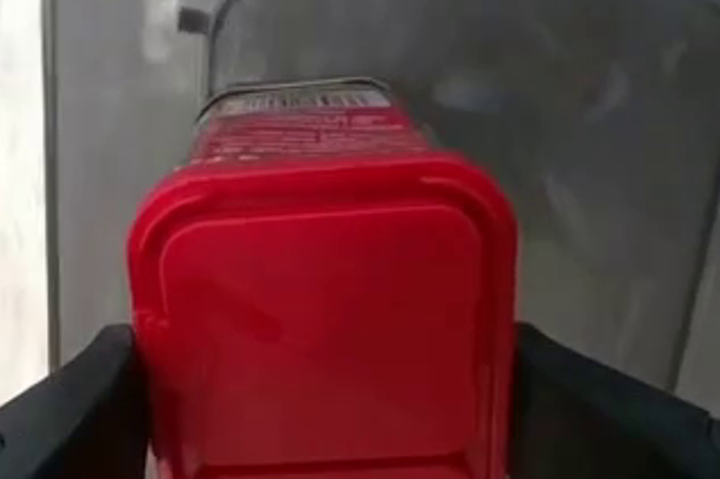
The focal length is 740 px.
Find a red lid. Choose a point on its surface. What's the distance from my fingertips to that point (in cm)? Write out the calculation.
Where the fingertips would meet: pixel (320, 366), depth ≈ 11.0 cm
Red lid: pixel (323, 266), depth ≈ 8.9 cm
Forward = object depth − fingertip depth = 8.9 − 11.0 = -2.1 cm
Right of the fingertips ≈ -0.2 cm
Down from the fingertips ≈ -1.6 cm
Total distance = √(forward² + right² + down²) = √((-2.1)² + (-0.2)² + (-1.6)²) = 2.6 cm
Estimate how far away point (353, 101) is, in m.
0.136
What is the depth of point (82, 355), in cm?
9.2
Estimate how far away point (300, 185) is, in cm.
8.7
